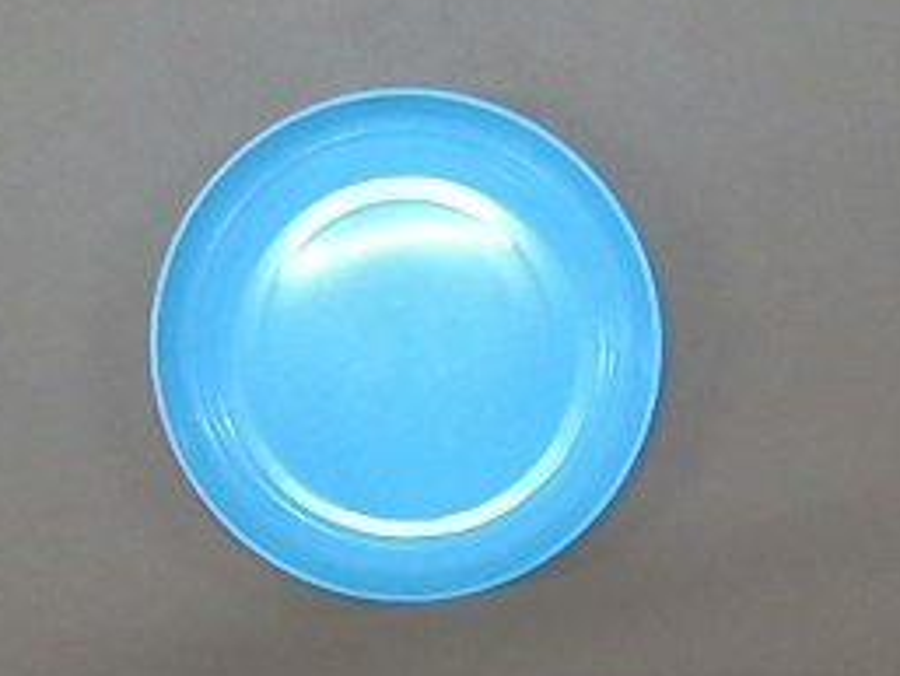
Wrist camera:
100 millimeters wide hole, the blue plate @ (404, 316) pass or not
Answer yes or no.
No

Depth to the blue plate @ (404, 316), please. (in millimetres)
The camera's distance to the blue plate @ (404, 316) comes out to 543 millimeters.

